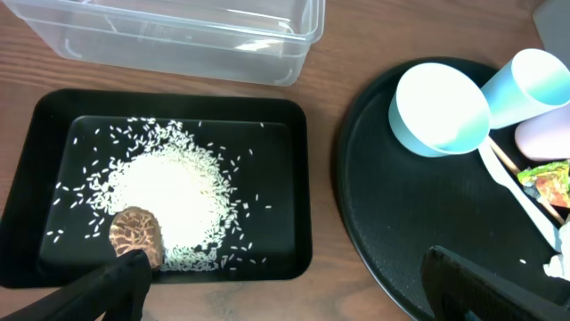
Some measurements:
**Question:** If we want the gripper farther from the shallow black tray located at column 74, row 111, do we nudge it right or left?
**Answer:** Right.

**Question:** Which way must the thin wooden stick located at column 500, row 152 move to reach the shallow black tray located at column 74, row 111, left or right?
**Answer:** Left.

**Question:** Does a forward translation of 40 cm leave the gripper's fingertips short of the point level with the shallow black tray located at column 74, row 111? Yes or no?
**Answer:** No.

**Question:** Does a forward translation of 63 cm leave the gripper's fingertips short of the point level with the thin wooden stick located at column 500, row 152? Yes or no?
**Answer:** No.

